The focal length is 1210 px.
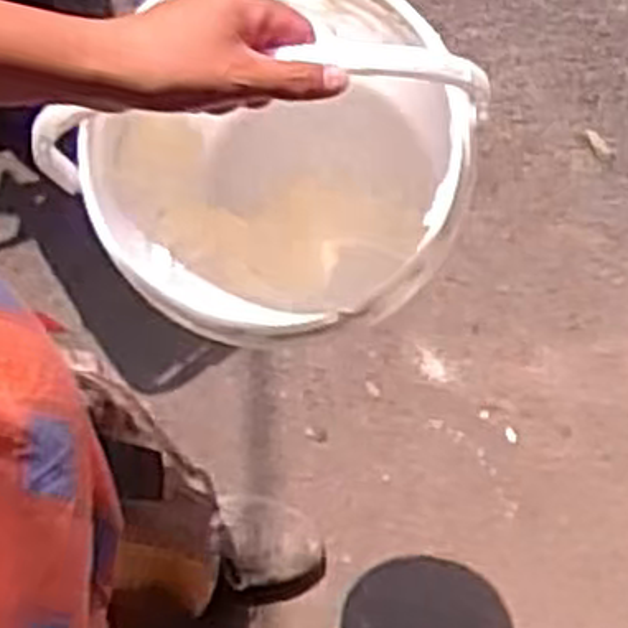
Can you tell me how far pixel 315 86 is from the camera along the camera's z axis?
620 millimetres

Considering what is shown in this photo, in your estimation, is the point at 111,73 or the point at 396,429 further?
the point at 396,429

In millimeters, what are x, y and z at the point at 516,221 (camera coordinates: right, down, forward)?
(269, -122, 1595)

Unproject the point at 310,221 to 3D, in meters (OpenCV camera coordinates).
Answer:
(-0.003, -0.077, 1.009)

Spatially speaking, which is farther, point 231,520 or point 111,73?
point 231,520

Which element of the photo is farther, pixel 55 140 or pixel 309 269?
pixel 309 269

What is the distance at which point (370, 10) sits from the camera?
79.2cm

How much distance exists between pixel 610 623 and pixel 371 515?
30.1 centimetres

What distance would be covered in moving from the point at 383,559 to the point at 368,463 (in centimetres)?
11.5

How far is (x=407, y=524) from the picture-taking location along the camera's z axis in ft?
4.78

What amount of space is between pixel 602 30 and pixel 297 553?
881mm

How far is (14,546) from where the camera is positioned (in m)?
0.36

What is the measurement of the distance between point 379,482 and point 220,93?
933 mm

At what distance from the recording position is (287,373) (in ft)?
4.98

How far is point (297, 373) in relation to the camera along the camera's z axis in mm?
1518

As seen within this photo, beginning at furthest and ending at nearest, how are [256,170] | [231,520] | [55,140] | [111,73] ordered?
[231,520], [256,170], [55,140], [111,73]

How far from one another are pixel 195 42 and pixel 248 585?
0.92 metres

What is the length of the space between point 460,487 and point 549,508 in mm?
108

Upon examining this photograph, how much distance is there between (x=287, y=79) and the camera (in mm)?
612

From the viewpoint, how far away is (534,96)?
5.476 ft

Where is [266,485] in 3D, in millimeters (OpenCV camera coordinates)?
(-57, 205, 1484)

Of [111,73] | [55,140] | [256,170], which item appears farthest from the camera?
[256,170]

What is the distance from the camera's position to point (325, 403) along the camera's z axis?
1509 mm
